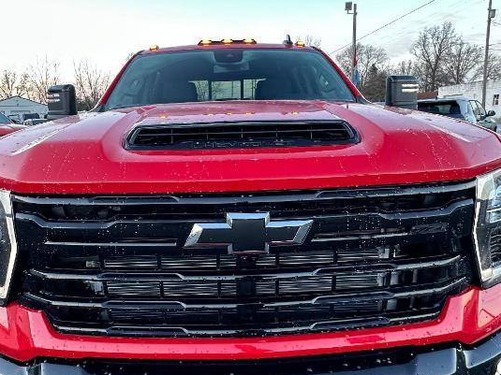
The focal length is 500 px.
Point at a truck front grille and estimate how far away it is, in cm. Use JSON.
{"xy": [243, 290], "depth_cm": 176.1}
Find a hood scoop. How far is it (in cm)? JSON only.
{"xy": [240, 136], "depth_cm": 191.7}
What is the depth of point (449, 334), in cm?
181.9
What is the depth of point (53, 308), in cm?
179.5
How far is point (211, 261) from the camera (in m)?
1.739
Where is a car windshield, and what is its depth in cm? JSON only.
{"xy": [228, 77], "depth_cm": 346.4}
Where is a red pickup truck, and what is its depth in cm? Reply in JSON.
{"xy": [242, 260], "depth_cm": 174.3}
